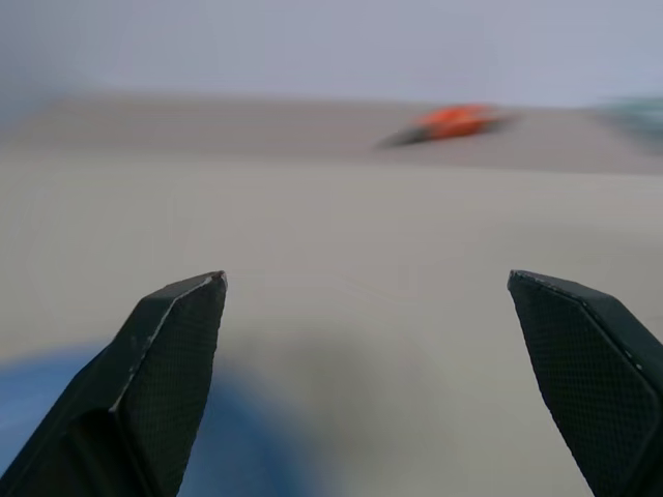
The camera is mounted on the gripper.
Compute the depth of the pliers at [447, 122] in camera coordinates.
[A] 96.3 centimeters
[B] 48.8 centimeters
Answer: B
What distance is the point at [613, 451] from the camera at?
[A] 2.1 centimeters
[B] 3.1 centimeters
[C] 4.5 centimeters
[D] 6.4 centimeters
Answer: D
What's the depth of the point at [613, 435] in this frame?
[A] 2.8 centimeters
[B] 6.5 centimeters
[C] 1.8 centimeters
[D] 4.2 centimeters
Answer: B
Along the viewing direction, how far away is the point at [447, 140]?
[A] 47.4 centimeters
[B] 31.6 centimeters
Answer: A
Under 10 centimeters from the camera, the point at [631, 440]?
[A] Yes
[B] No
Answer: A
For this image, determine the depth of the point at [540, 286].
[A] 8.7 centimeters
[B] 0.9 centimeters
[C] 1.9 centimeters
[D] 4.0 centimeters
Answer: A
